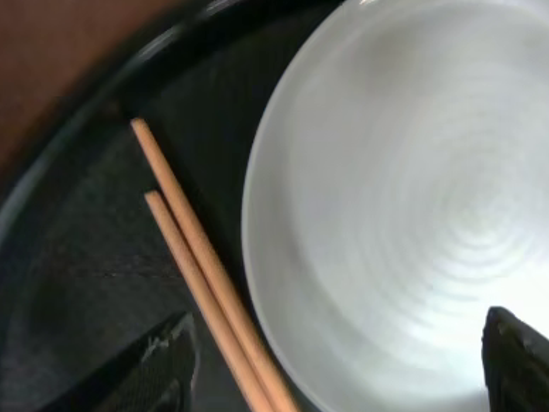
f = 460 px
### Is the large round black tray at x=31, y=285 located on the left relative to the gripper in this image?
yes

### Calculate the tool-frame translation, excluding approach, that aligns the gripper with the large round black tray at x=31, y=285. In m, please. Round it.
0.10 metres left, 0.03 metres down

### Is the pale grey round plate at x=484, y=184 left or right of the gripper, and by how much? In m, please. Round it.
0.06 metres right

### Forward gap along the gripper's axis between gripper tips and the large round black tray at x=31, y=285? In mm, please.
approximately 50 millimetres

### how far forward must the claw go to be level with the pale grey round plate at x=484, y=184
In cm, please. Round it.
approximately 10 centimetres

